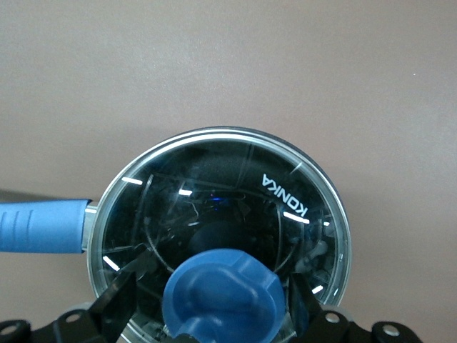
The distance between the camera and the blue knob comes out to 13.2 centimeters.
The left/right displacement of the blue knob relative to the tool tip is 0.7 centimeters to the right.
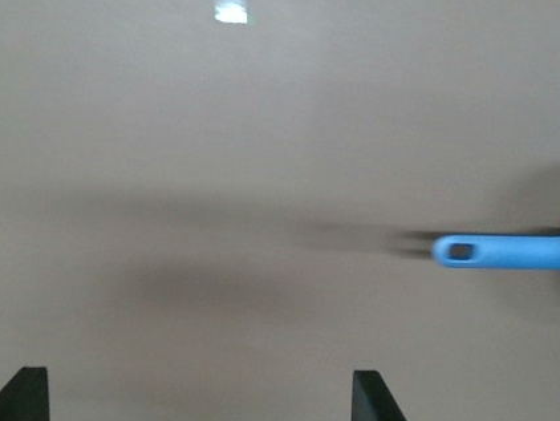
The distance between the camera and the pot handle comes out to 44.1 centimeters.
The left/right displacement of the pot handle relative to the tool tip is 24.7 centimeters to the right.
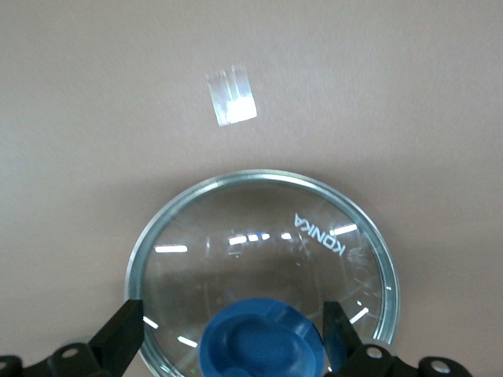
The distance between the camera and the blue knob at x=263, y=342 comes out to 14.4 centimeters.
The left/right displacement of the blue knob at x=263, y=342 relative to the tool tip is 1.5 centimeters to the right.
